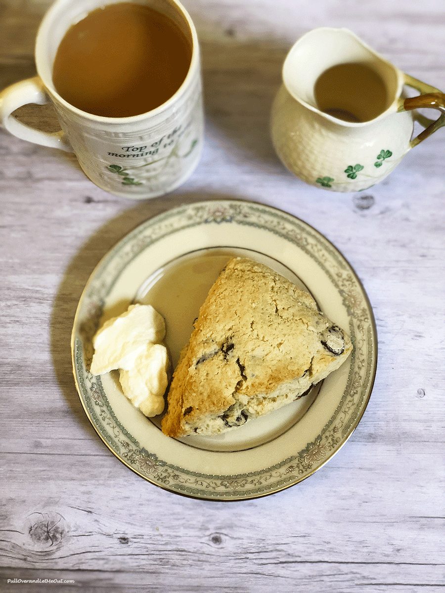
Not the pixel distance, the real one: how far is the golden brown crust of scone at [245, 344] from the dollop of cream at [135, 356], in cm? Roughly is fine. 6 centimeters
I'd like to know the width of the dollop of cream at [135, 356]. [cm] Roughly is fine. 4 centimeters
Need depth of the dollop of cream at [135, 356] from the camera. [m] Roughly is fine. 0.37 meters
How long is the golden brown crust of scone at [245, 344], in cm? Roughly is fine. 10 centimeters
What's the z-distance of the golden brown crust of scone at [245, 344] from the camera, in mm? 350 millimeters
